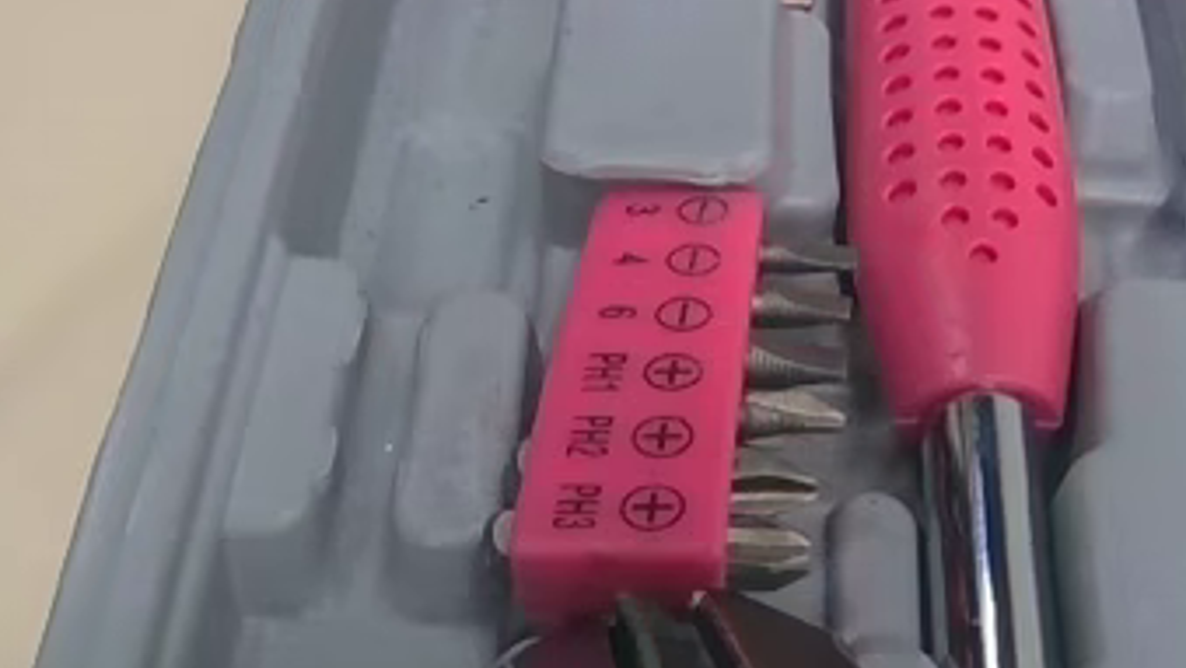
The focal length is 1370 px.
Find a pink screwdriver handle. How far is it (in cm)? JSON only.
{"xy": [956, 103], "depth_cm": 13.2}
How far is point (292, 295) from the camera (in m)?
0.123
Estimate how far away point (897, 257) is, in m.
0.125
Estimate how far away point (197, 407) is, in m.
0.113
